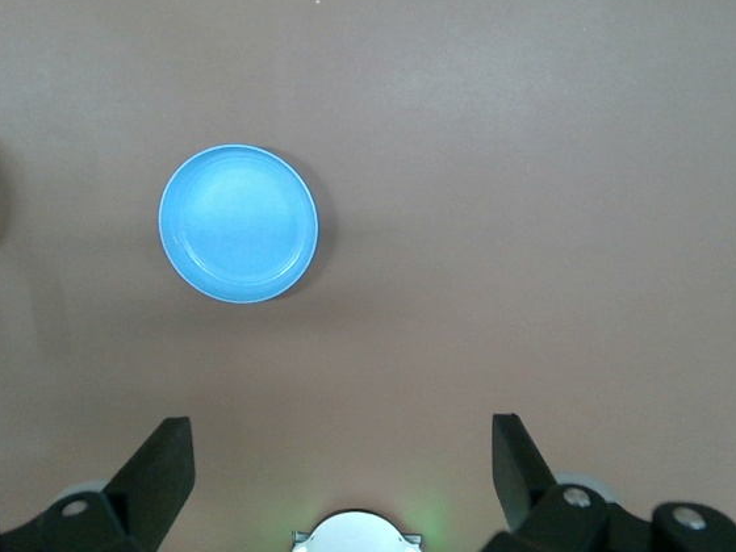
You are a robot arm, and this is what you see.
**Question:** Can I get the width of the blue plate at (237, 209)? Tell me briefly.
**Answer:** About 197 millimeters.

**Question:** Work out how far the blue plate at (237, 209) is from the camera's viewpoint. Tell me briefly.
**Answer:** Maybe 638 millimeters.

